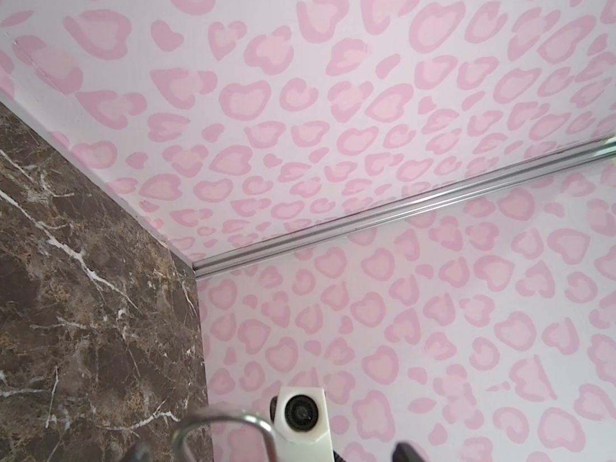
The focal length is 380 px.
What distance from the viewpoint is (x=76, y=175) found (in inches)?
18.87

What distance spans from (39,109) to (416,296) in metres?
0.73

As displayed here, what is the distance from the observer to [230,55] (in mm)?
467

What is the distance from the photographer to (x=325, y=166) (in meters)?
0.71

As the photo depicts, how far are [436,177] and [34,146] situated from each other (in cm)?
72.4

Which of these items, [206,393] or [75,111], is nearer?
[75,111]

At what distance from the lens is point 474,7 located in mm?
521

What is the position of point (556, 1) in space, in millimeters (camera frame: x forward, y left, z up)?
(554, -325, 283)

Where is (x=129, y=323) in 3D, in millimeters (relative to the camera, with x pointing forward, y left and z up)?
(512, 257, -125)

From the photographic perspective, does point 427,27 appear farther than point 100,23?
Yes

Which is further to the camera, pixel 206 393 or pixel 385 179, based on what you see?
pixel 385 179

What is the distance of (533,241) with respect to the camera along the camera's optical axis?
0.84m

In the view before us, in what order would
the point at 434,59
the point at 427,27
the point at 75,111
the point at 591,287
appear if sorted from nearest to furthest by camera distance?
the point at 75,111
the point at 427,27
the point at 434,59
the point at 591,287

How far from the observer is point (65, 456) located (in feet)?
1.10

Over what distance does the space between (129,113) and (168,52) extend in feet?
0.34

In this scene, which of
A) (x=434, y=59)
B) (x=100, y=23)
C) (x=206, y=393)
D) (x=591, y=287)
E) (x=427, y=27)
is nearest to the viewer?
(x=100, y=23)

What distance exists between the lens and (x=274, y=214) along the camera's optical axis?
79.9cm

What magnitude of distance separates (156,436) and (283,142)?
0.46m

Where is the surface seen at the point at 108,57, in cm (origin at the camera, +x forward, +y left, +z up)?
(42.0, 23.1, 18.6)

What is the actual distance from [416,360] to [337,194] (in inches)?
13.83

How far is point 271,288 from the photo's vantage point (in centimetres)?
87.5

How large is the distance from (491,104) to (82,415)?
29.34 inches

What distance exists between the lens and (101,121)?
0.49 metres
